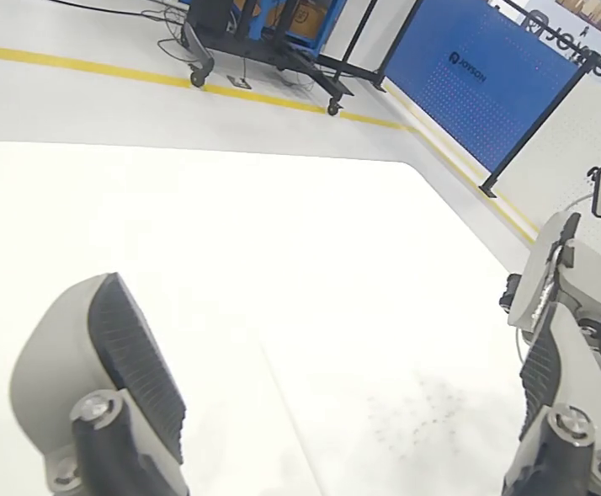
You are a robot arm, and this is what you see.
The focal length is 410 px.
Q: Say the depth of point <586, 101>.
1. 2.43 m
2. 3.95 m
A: 1
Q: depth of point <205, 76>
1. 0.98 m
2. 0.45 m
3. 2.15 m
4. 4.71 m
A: 3
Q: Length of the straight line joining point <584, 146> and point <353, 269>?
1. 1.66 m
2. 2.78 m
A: 2
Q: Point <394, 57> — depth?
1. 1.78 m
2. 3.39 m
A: 2
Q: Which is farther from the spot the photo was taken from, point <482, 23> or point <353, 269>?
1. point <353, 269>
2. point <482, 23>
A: 2
